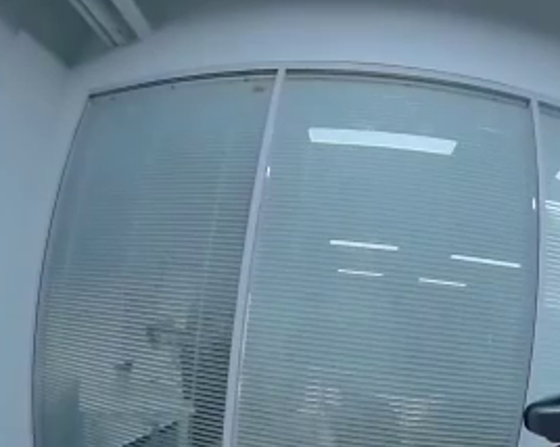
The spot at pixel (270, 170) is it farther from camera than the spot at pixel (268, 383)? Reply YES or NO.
YES
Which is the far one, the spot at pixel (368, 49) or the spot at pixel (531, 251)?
the spot at pixel (368, 49)
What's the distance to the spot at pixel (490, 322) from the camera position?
95.2 cm
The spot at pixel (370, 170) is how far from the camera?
124.9 cm
